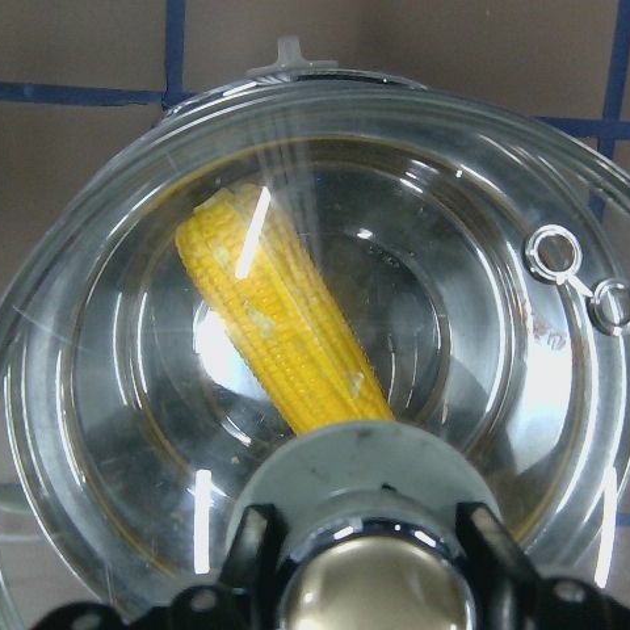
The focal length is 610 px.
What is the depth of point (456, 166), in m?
0.229
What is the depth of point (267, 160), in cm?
23.1
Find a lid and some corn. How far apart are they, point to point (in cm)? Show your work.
Lid: pixel (324, 246), depth ≈ 27.4 cm
Corn: pixel (248, 265), depth ≈ 26.0 cm
Difference across the image ≈ 3.4 cm
Depth difference = 27.4 - 26.0 = 1.4 cm
Straight-line distance = √(difference across the image² + depth difference²) = √(3.4² + 1.4²) = 3.7 cm
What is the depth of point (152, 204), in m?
0.223
